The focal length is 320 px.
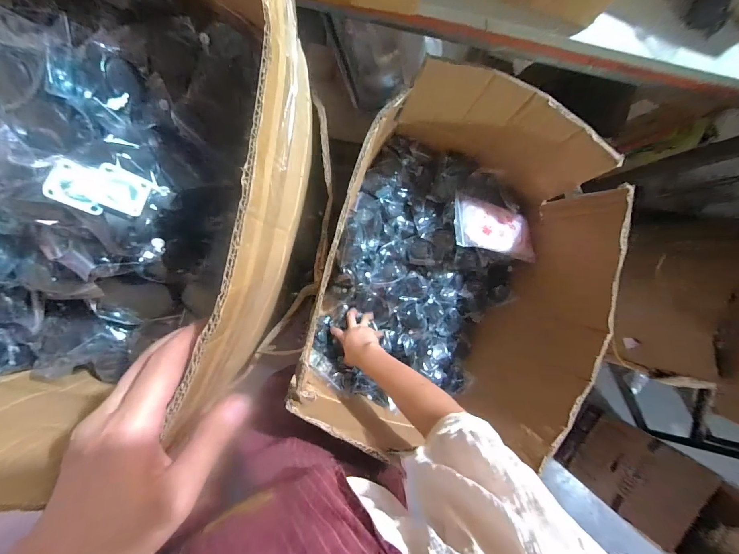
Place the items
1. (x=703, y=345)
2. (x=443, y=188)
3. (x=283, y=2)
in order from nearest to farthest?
(x=283, y=2) → (x=443, y=188) → (x=703, y=345)

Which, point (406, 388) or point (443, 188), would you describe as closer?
point (406, 388)

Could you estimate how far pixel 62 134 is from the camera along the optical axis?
0.28 meters

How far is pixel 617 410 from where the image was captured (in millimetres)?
1386

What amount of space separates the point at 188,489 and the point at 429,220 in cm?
64.5

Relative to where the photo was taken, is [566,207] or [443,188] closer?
[566,207]

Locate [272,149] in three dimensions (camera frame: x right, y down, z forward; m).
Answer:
(-0.071, -0.093, 0.233)

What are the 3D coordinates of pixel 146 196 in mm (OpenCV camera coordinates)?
(-189, -69, 271)

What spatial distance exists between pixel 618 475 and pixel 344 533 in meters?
1.43

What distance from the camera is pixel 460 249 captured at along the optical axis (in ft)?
2.41

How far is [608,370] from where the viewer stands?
1400 millimetres

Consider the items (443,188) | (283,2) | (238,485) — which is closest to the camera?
(283,2)

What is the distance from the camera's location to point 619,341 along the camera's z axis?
3.885 ft

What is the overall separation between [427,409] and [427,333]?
0.983 feet

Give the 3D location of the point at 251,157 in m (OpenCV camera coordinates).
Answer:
(-0.073, -0.073, 0.196)

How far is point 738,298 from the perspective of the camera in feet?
2.39

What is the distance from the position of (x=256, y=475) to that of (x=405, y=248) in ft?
1.71

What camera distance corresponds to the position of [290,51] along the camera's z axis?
24.7 centimetres

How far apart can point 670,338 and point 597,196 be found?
0.80 meters

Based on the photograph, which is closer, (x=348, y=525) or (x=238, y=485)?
(x=348, y=525)

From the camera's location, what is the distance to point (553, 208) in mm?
644

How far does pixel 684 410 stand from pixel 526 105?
1668 mm

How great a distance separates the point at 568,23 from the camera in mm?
448
